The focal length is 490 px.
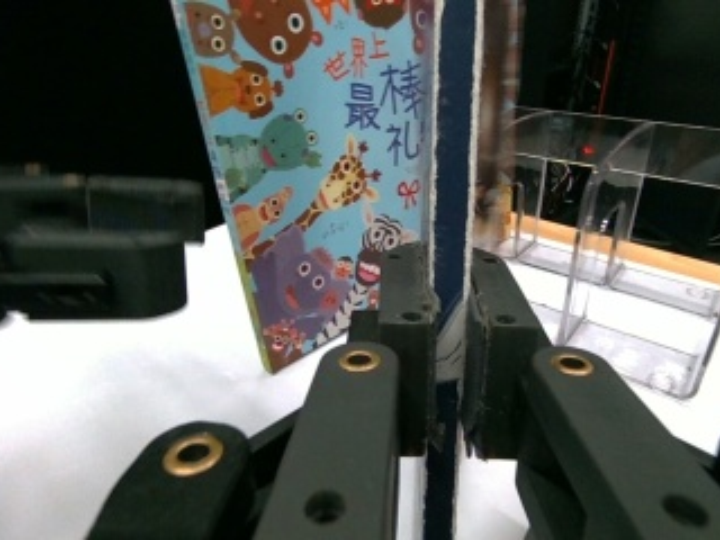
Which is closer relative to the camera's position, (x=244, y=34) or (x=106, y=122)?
(x=244, y=34)

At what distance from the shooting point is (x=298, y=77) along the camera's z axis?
271 mm

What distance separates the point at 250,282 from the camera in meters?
0.288

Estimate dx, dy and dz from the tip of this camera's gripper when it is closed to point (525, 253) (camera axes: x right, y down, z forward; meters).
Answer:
(0.131, -0.022, 0.317)

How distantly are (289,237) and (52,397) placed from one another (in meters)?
0.176

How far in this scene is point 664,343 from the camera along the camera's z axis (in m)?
0.312

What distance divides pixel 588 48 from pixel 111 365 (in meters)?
1.948

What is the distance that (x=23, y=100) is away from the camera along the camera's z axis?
0.718 m

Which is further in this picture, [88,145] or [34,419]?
[88,145]

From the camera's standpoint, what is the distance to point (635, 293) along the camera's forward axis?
1.191 ft

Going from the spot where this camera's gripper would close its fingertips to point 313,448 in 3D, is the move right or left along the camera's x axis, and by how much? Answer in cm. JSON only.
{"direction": "left", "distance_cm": 2.2}

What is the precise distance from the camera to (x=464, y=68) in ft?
0.200

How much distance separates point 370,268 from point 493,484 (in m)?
0.166

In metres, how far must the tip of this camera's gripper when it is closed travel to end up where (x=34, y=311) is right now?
0.102

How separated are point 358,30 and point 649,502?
29.4cm

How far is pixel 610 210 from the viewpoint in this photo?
1.024 ft

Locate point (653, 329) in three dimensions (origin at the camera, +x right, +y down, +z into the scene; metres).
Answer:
(0.205, 0.042, 0.326)

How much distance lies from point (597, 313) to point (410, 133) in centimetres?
18.8

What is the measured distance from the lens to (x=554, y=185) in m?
1.752

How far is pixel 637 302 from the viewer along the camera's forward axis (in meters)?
0.356

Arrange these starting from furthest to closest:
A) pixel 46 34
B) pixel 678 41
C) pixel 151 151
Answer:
1. pixel 678 41
2. pixel 151 151
3. pixel 46 34

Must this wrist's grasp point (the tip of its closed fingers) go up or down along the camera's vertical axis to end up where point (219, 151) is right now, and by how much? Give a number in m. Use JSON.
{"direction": "up", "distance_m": 0.067}

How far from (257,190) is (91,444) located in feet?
0.546

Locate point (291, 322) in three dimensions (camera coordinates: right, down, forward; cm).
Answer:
(-4.3, 3.4, 31.6)

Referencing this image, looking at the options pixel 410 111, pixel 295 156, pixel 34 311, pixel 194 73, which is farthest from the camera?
pixel 410 111

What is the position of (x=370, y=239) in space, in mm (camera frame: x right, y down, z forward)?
(8, -21, 340)

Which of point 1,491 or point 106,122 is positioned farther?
point 106,122
